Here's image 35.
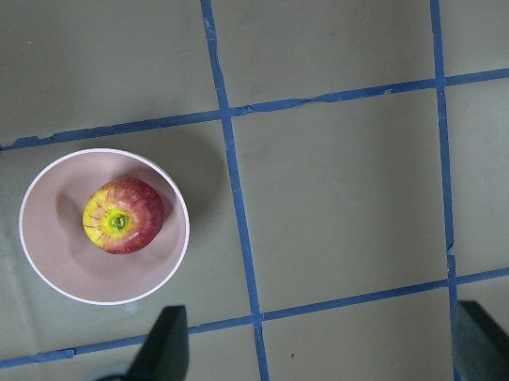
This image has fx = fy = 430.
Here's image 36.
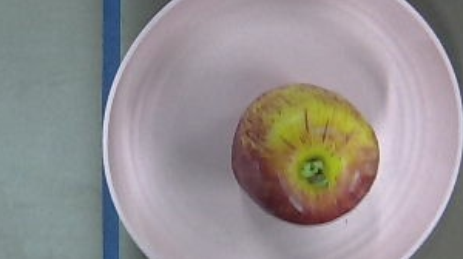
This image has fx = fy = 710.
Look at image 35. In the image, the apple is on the left.
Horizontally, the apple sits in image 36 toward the right.
